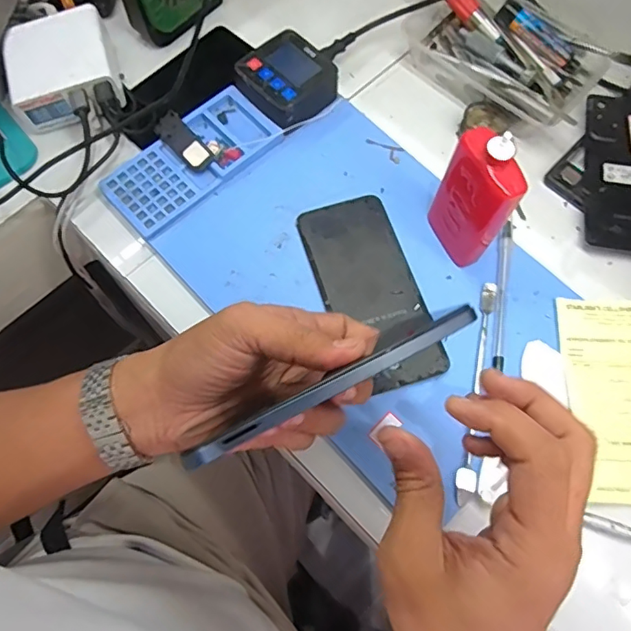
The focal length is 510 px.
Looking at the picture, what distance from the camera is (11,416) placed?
0.31 meters

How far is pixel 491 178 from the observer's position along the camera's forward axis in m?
0.33

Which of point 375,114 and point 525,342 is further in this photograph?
point 375,114

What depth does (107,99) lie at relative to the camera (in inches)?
16.69

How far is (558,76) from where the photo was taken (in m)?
0.48

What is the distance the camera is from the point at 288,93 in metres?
0.43

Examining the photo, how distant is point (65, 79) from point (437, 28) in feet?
1.13

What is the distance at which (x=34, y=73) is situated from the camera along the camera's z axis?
0.42 metres

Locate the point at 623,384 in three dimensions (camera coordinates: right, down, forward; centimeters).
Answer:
(22.8, 5.1, 38.0)

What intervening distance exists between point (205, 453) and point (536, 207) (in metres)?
0.37

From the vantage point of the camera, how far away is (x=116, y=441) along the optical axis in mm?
287

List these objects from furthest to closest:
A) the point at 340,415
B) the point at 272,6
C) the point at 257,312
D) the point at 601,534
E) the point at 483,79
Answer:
the point at 272,6 > the point at 483,79 > the point at 601,534 > the point at 340,415 > the point at 257,312

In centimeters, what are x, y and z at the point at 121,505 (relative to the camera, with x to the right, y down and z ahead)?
(-18.1, 17.8, 47.4)

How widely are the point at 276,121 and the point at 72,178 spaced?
0.17 meters

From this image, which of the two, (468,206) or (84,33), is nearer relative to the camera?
(468,206)

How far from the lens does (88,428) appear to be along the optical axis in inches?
11.33

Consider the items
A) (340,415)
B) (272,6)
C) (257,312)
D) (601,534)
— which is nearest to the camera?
(257,312)

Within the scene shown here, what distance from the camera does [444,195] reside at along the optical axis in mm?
387

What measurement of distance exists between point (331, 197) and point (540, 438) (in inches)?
11.01

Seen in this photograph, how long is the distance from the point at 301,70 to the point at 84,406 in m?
0.33

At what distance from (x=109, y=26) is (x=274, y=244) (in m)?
0.29

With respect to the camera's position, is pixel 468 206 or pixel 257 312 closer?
pixel 257 312

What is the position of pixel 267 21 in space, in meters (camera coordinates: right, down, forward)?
(-0.049, -0.300, 0.530)
